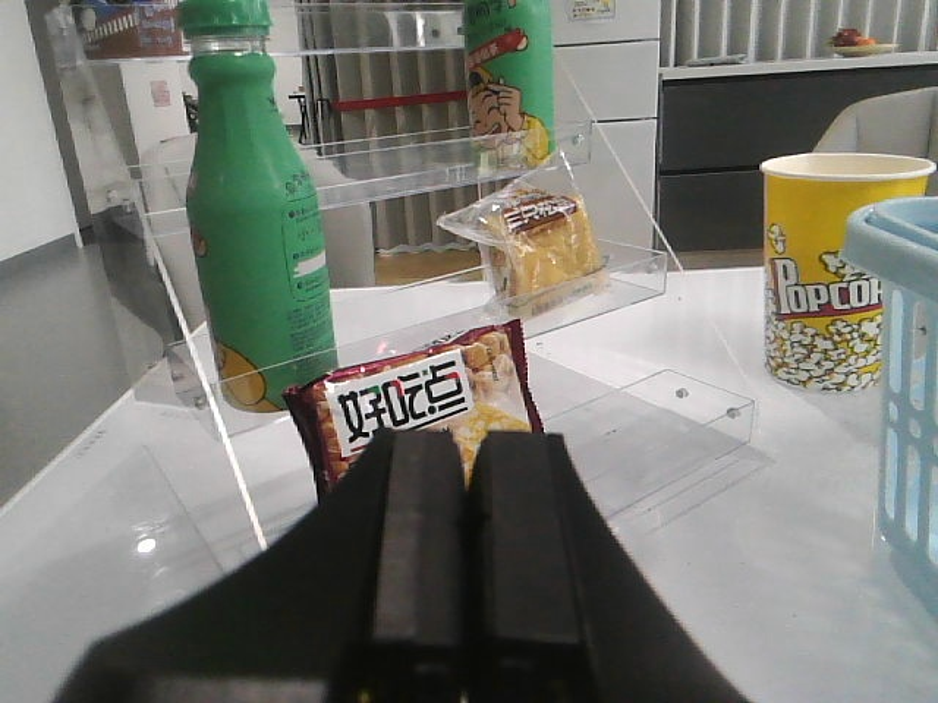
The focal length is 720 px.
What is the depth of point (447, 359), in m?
0.383
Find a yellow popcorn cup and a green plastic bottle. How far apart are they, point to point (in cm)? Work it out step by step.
Yellow popcorn cup: at (828, 270), depth ≈ 53.8 cm
Green plastic bottle: at (258, 221), depth ≈ 34.9 cm
Offset in the image plane ≈ 36.9 cm
Depth offset = 53.8 - 34.9 = 18.9 cm
Distance = sqrt(offset in the image plane^2 + depth offset^2) = sqrt(36.9^2 + 18.9^2) = 41.5 cm
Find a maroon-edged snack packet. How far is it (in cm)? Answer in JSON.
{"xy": [416, 410], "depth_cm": 36.9}
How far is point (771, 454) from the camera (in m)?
0.496
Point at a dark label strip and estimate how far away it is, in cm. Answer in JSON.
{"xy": [540, 213], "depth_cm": 47.7}
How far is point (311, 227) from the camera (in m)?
0.369
